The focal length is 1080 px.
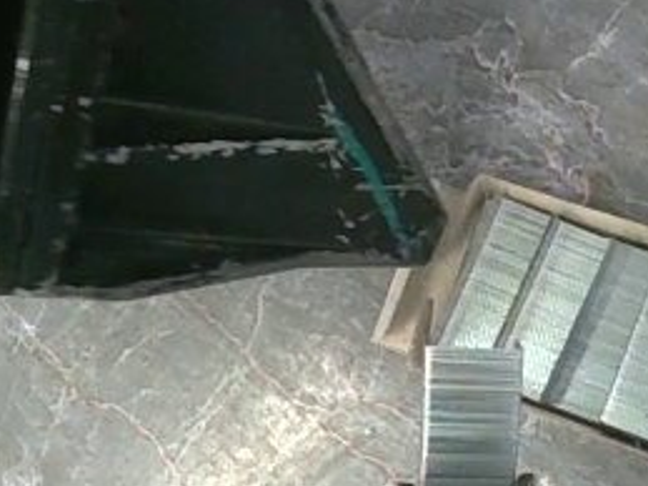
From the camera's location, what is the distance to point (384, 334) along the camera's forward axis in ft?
0.754

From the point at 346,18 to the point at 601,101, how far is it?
0.061 meters

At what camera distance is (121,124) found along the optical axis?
16.3 centimetres

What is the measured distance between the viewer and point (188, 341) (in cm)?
24.8

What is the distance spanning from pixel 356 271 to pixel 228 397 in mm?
40

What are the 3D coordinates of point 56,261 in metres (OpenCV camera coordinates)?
(-0.035, 0.003, 0.154)

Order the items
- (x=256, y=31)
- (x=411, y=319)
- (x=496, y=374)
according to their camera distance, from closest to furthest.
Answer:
(x=496, y=374)
(x=256, y=31)
(x=411, y=319)

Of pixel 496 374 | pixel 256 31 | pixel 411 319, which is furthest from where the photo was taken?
pixel 411 319

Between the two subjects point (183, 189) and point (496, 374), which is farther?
point (183, 189)

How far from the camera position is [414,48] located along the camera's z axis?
241mm

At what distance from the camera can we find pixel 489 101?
0.760 ft

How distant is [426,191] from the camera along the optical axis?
0.197 metres

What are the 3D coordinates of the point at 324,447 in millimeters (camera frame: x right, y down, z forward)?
(0, 44, 231)

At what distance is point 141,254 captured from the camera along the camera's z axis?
0.571ft

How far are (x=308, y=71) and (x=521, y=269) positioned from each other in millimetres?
67

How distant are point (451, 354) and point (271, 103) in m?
0.054

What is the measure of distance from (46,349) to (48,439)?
0.069ft

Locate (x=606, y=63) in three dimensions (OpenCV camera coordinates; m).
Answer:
(0.059, -0.037, 0.223)

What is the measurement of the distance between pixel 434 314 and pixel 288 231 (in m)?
0.049

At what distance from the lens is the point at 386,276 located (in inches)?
9.15

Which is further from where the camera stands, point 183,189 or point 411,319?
point 411,319

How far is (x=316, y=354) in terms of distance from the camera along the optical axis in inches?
9.27

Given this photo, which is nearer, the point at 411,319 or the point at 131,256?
the point at 131,256
